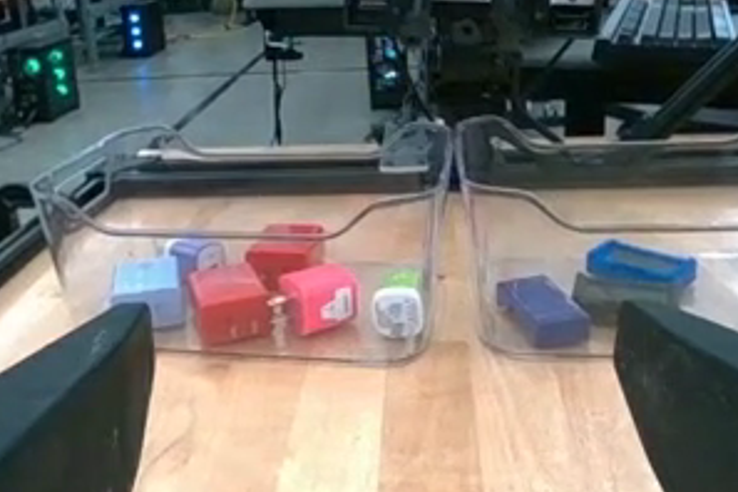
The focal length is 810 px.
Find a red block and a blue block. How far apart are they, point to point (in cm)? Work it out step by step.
Red block: pixel (232, 306), depth ≈ 48.8 cm
Blue block: pixel (155, 277), depth ≈ 48.2 cm
Difference across the image ≈ 4.9 cm
Depth difference = 48.8 - 48.2 = 0.6 cm
Straight-line distance = sqrt(difference across the image^2 + depth difference^2) = sqrt(4.9^2 + 0.6^2) = 4.9 cm
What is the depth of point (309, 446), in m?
0.404
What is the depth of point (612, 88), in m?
0.932
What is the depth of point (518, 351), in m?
0.466
